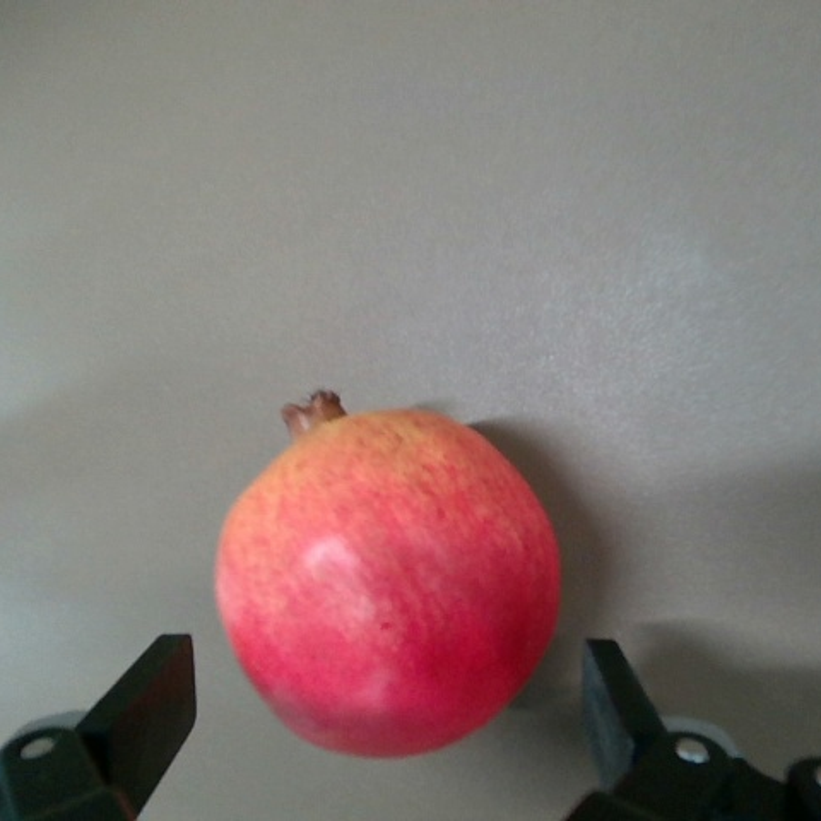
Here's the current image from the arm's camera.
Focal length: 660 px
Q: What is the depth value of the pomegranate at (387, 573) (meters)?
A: Around 0.126 meters.
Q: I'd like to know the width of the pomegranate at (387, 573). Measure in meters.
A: Around 0.076 meters.
